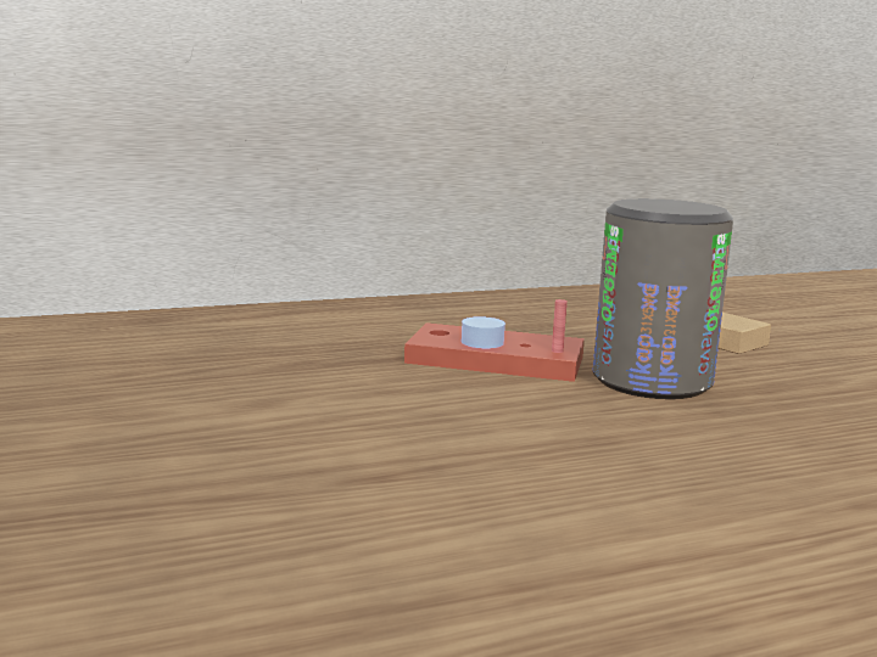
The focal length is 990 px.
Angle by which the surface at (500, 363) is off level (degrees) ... 90°
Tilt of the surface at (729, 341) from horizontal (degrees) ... 90°
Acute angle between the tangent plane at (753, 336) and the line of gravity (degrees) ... 1°
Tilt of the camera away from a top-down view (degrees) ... 75°
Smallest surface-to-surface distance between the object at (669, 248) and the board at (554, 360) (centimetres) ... 1.0 centimeters
